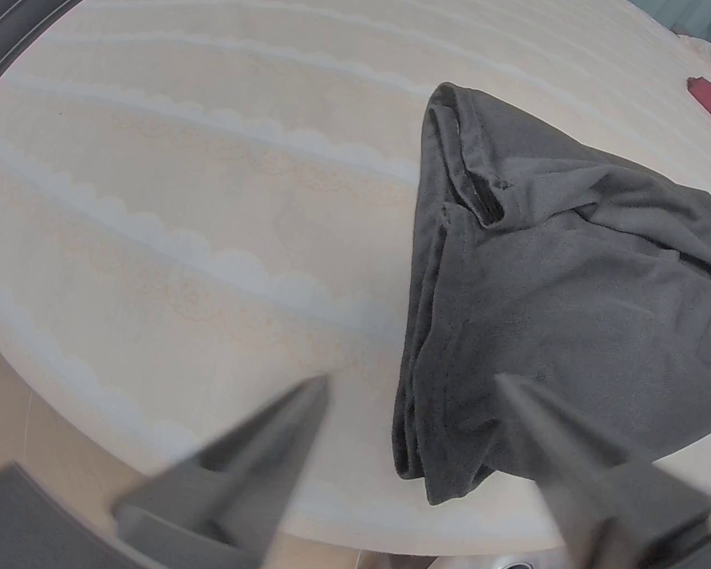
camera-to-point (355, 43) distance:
0.177 m.
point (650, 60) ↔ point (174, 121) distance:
0.713 m.
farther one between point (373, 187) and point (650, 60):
Point (650, 60).
